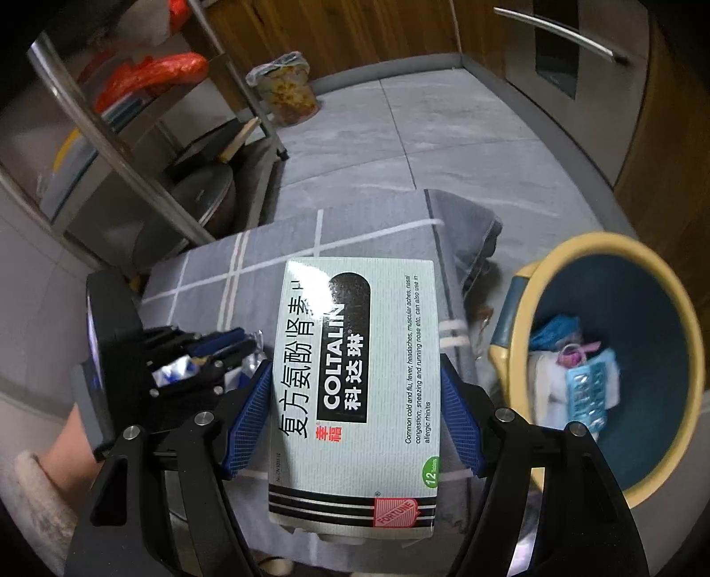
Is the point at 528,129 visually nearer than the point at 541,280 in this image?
No

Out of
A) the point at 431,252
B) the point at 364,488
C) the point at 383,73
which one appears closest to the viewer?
the point at 364,488

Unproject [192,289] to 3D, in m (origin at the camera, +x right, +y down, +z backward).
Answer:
(-0.247, -0.006, -0.361)

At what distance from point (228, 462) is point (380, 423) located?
0.06 meters

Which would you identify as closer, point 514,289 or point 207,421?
point 207,421

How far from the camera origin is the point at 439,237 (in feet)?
0.90

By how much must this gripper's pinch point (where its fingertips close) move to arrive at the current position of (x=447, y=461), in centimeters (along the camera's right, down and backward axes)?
(7.1, 9.7, -5.0)

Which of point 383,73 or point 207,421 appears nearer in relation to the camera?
point 207,421

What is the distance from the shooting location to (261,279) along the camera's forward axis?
326 millimetres

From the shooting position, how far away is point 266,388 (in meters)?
0.10

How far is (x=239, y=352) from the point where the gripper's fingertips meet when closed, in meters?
0.14

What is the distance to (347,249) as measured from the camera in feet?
1.00

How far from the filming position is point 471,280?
375 mm

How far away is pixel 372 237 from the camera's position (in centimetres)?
30.1

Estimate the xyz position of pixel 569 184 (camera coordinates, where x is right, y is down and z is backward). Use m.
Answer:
(0.566, -0.288, -0.518)

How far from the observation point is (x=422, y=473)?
0.290 feet

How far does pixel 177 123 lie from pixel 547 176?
1289 mm

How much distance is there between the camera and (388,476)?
0.09 metres

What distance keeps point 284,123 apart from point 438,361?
4.156ft

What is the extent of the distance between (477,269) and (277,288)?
10.92 inches

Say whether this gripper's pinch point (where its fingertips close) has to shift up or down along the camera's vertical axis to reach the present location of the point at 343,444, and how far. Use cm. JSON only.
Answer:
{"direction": "down", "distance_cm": 2.4}

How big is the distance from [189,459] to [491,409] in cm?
9.6

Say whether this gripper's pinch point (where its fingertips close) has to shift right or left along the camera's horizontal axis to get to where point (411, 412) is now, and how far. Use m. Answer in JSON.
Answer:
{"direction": "right", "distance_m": 0.021}

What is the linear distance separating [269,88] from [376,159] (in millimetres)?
609

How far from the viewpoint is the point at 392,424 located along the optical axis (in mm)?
98

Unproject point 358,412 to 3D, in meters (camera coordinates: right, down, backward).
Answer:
(0.001, 0.047, -0.102)

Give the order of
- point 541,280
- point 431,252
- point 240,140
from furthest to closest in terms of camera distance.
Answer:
point 240,140, point 431,252, point 541,280
